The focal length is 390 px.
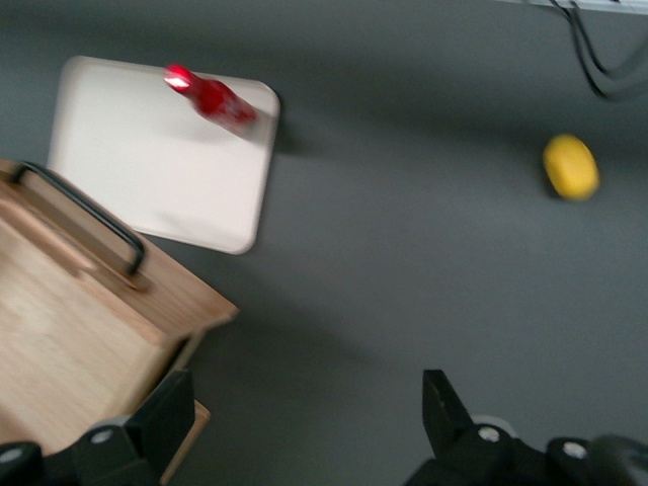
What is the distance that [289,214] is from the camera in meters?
0.61

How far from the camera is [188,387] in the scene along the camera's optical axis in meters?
0.14

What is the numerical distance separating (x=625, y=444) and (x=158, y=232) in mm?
661

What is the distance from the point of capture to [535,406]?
1.864 feet

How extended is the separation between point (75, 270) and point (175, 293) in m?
0.10

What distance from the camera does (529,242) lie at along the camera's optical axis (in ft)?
1.84

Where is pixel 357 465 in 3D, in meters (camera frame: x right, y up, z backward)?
(0.046, -0.352, -0.614)

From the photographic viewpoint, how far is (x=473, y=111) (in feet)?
1.85

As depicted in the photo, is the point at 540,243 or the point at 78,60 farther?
the point at 78,60

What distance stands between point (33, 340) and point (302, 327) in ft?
1.13

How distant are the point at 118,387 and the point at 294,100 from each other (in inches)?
17.82

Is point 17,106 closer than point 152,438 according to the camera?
No

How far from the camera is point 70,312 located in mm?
410

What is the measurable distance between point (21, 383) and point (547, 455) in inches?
21.17

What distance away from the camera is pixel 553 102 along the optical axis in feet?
1.79

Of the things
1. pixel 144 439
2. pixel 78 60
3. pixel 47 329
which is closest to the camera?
pixel 144 439

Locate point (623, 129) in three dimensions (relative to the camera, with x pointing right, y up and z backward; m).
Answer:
(0.407, 0.158, -0.534)

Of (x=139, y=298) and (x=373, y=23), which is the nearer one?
(x=139, y=298)

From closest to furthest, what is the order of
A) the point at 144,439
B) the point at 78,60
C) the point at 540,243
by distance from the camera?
the point at 144,439 < the point at 540,243 < the point at 78,60

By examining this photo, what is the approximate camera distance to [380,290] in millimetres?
597

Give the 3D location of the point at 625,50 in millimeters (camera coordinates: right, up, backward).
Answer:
(405, 265, -529)

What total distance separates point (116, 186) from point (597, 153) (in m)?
0.74

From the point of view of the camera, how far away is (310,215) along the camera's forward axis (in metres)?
0.61
